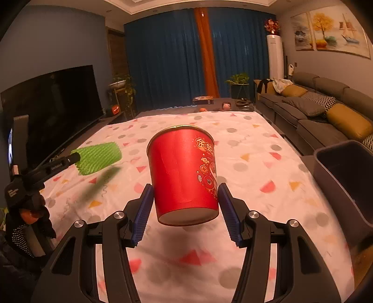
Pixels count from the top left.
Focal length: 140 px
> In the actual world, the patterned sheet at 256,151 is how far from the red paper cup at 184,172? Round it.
Around 28 cm.
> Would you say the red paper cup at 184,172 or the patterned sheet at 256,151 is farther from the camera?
The patterned sheet.
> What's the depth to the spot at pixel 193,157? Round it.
Around 12 cm.
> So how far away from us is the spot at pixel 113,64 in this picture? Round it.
Around 225 cm.
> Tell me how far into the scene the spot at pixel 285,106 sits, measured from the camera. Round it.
Around 147 cm.
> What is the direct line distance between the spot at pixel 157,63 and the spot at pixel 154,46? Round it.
Around 44 cm.
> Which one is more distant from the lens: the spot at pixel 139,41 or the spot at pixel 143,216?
The spot at pixel 139,41.
